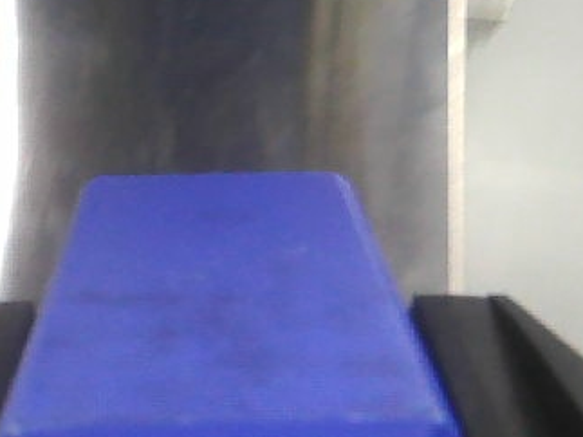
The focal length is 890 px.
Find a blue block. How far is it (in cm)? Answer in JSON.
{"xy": [226, 412], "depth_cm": 7.9}
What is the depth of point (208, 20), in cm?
29.5
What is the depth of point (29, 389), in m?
0.084
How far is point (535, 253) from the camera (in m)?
0.979
